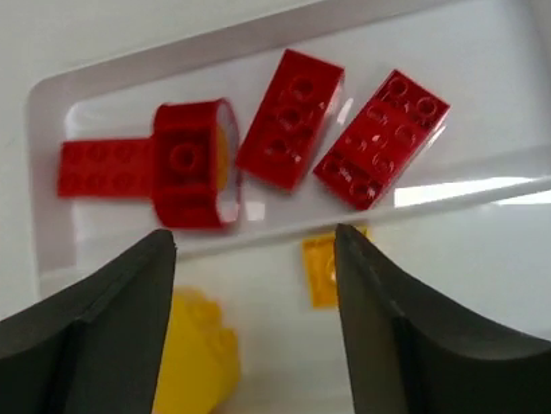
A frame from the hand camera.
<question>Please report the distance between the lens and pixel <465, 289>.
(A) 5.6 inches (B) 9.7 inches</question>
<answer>B</answer>
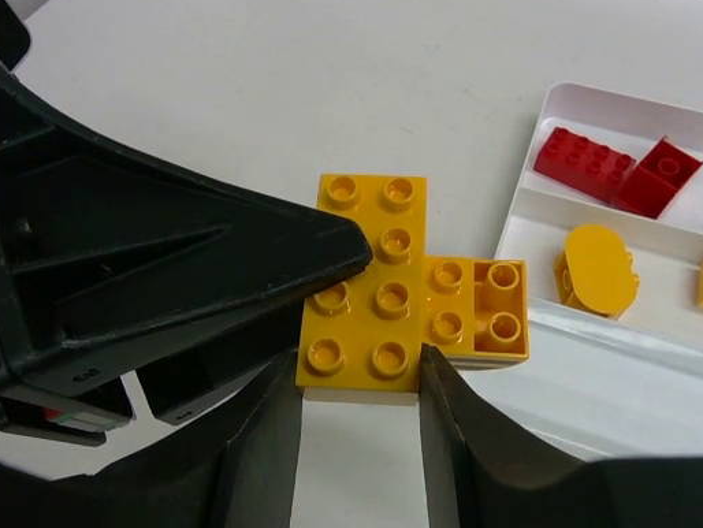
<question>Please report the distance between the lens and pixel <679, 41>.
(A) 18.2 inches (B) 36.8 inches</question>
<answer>A</answer>
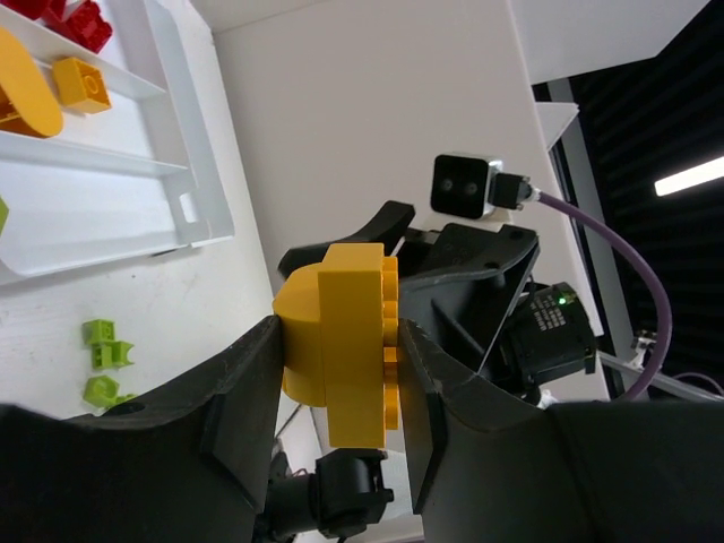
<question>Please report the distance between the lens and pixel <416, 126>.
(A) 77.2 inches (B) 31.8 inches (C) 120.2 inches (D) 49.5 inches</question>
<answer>B</answer>
